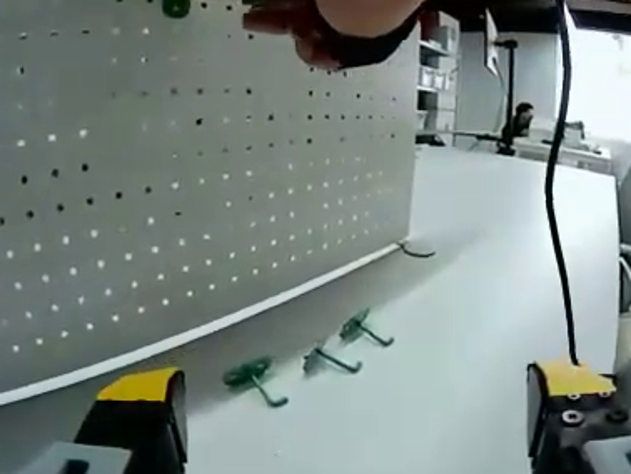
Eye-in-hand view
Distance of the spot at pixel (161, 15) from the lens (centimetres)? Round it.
22 centimetres
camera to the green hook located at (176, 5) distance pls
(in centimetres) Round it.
23 centimetres
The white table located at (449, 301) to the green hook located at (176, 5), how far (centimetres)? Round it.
42 centimetres
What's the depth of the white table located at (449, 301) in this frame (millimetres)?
397 millimetres
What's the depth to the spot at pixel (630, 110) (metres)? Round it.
3.36 metres
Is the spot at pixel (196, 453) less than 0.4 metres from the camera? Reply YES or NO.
YES
